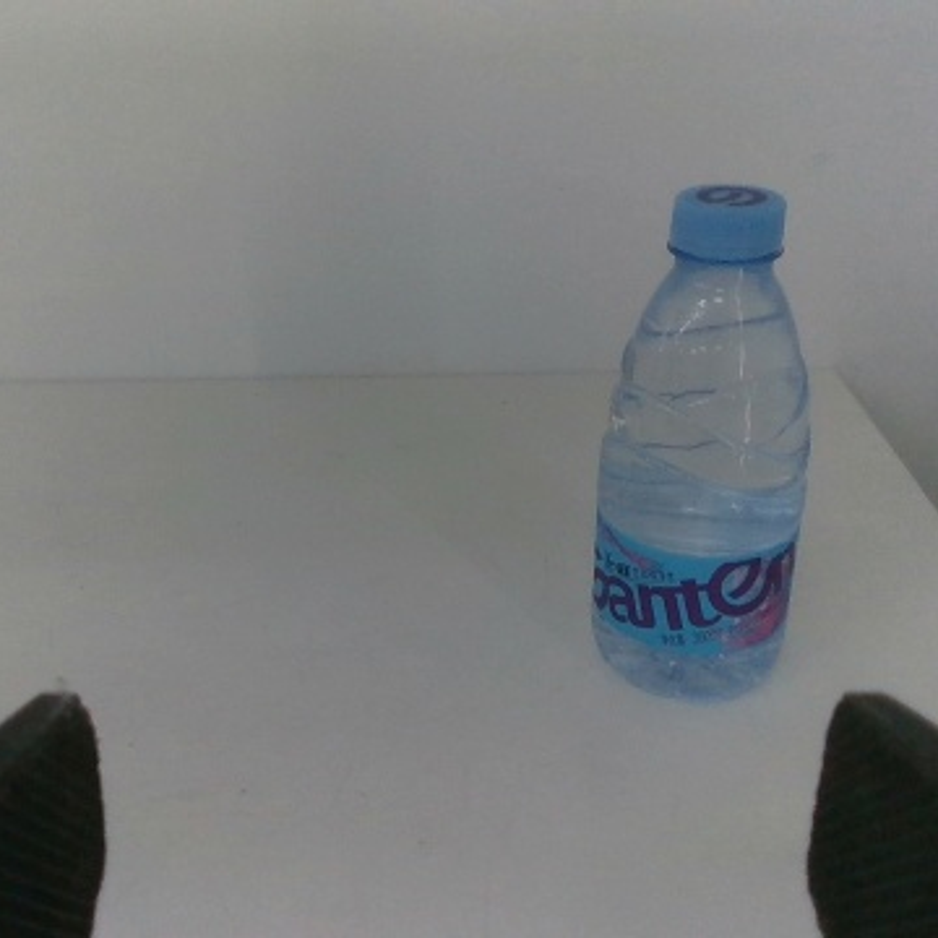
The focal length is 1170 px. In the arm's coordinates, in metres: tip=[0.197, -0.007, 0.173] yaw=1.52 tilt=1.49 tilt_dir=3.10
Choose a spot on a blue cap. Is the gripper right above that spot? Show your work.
Blue cap: at (728, 217)
Going straight down, the gripper lands: below the picture
Offset right in the picture ≈ 0.088 m
Offset up in the picture ≈ 0.245 m
Picture right, in the arm's axes = (cos(yaw), sin(yaw)) = (cos(1.52), sin(1.52)) = (0.051, 0.999)
Picture up, in the arm's axes = (-sin(yaw), cos(yaw)) = (-0.999, 0.051)
Move = offset right × picture right + offset up × picture up = 0.088 × (0.051, 0.999) + 0.245 × (-0.999, 0.051) = (-0.240, 0.100) m
Goal = tip + move = (0.197, -0.007) + (-0.240, 0.100) = (-0.043, 0.093) m
Length of the move = √((-0.240)² + 0.100²) = 0.260 m
Lined up (within 0.02 m)? 0.260 ≥ 0.02, so no
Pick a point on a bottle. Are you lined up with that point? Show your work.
Bottle: at (704, 439)
Going straight down, the gripper lands: below the picture
Offset right in the picture ≈ 0.085 m
Offset up in the picture ≈ 0.242 m
Picture right, in the arm's axes = (cos(yaw), sin(yaw)) = (cos(1.52), sin(1.52)) = (0.051, 0.999)
Picture up, in the arm's axes = (-sin(yaw), cos(yaw)) = (-0.999, 0.051)
Move = offset right × picture right + offset up × picture up = 0.085 × (0.051, 0.999) + 0.242 × (-0.999, 0.051) = (-0.237, 0.097) m
Goal = tip + move = (0.197, -0.007) + (-0.237, 0.097) = (-0.040, 0.090) m
Length of the move = √((-0.237)² + 0.097²) = 0.256 m
Lined up (within 0.02 m)? 0.256 ≥ 0.02, so no
